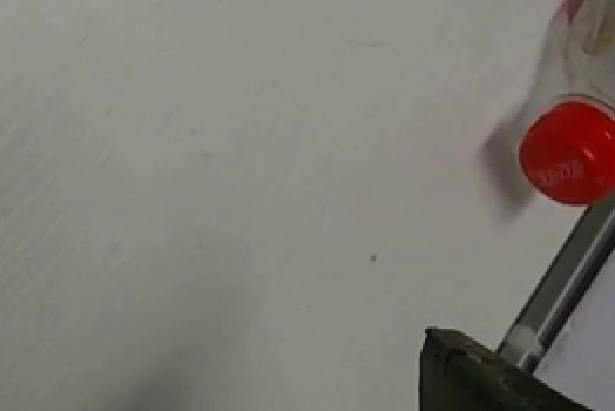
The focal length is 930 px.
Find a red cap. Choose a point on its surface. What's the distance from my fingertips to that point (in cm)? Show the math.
Where the fingertips would meet: at (157, 345), depth ≈ 14.9 cm
Red cap: at (576, 151), depth ≈ 27.4 cm
Ahead = object depth − fingertip depth = 27.4 − 14.9 = 12.5 cm
Right of the fingertips ≈ 12.0 cm
Down from the fingertips ≈ -4.4 cm
Total distance = √(ahead² + right² + down²) = √(12.5² + 12.0² + (-4.4)²) = 17.9 cm
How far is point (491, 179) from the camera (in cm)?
30.8
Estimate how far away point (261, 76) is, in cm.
25.3
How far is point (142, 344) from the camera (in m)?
0.241
